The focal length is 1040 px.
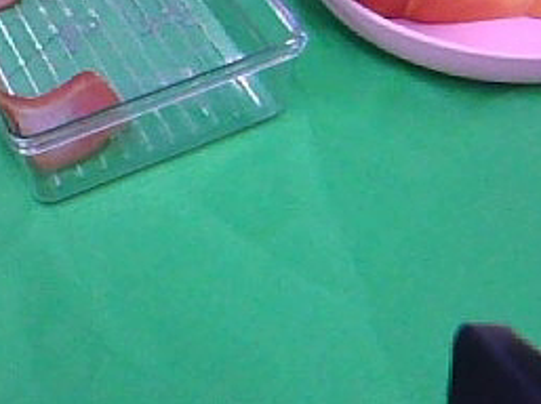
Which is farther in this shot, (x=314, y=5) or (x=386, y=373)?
(x=314, y=5)

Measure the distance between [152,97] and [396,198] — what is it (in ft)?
0.375

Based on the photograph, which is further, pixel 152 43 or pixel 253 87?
pixel 152 43

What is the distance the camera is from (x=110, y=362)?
1.299 feet

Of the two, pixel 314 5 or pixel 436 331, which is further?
pixel 314 5

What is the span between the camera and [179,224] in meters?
0.435

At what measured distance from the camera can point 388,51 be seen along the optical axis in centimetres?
48.7

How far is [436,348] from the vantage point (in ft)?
1.335

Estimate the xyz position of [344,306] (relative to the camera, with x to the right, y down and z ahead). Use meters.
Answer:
(0.029, 0.041, 0.416)

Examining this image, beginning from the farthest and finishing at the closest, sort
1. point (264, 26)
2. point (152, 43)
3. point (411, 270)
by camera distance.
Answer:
point (152, 43) → point (264, 26) → point (411, 270)

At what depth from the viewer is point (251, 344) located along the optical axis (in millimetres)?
404

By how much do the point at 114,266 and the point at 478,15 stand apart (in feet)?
0.706

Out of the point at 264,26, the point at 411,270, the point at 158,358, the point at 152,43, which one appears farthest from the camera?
the point at 152,43

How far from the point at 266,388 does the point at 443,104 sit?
16.5 cm

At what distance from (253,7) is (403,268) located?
135 mm

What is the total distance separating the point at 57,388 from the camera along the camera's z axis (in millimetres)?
389

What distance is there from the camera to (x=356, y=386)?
1.298 ft

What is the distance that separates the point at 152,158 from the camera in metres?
0.448

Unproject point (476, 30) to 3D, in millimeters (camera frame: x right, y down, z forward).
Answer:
(98, -82, 502)

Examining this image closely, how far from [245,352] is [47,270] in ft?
0.288

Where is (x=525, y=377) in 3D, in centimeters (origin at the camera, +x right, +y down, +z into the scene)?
(2.5, 1.7, 10.6)

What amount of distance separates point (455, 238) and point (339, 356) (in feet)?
0.245

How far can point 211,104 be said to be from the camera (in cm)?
44.3
